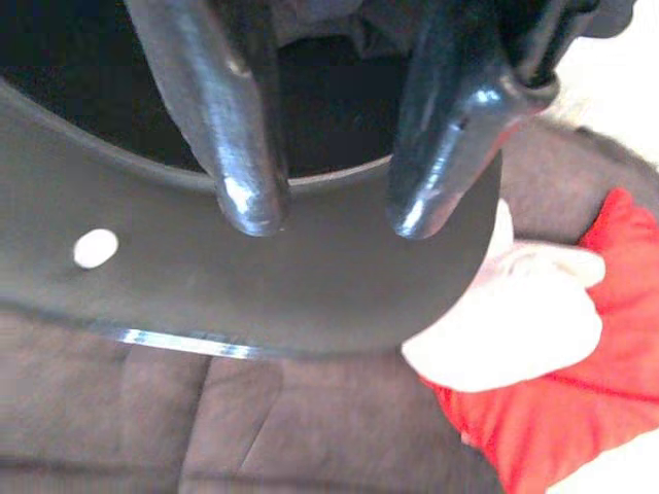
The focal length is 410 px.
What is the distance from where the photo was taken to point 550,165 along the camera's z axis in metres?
0.594

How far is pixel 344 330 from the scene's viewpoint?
27.1 cm

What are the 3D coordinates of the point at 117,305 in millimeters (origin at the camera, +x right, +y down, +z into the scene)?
(-124, 31, 246)

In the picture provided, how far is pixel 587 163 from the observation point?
0.630m

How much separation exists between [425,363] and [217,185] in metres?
0.566

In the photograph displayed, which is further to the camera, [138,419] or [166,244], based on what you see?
[138,419]

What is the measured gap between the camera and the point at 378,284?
0.278 meters

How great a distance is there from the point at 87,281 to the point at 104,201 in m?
0.049

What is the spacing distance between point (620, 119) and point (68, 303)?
3.554ft

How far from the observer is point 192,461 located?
73.1 cm

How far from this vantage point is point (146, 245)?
9.87 inches

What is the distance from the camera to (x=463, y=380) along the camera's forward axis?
1.931 feet

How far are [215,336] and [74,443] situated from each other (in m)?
0.593

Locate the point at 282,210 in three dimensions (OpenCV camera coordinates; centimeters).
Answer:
(-0.9, -0.9, 8.7)

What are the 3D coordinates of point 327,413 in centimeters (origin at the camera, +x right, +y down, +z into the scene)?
(0.5, 29.9, 76.9)

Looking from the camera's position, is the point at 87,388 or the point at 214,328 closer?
the point at 214,328

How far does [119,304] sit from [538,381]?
68.2 centimetres

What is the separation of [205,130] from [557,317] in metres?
0.562

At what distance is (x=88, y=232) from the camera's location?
243 millimetres

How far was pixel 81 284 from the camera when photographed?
24.2cm

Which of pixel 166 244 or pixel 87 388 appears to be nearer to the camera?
pixel 166 244

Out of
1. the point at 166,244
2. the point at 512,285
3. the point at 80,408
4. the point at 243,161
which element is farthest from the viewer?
the point at 80,408

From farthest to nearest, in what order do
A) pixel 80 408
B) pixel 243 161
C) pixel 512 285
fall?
pixel 80 408 > pixel 512 285 > pixel 243 161
